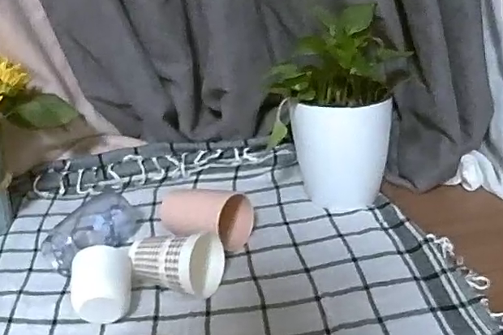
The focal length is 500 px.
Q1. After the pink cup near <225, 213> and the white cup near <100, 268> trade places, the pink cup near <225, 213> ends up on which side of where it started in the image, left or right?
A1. Left

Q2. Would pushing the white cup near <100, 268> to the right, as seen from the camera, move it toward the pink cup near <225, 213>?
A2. Yes

